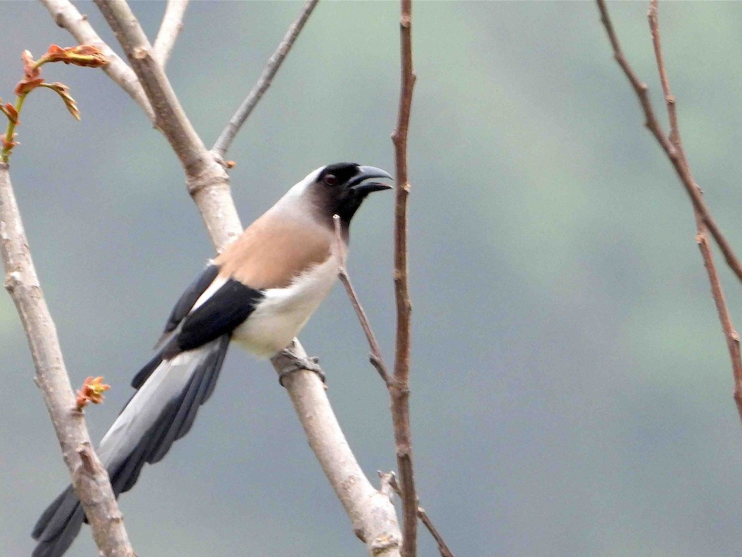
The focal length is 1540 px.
Question: For this image, determine the depth of the diagonal branch at column 358, row 306. Tell me briefly.
Answer: I'd estimate 37.0 inches.

Question: Camera-to-bud on branch at column 34, row 83 range? Tell me briefly.
Answer: Its depth is about 39.2 inches.

Question: How far back from the lens is the spot at column 120, row 454? Tell me briefly.
Answer: It's about 50.9 inches away.

Question: Checking: how far is the spot at column 342, row 459 from my camera right now? Tell me briefly.
Answer: Depth: 50.1 inches.

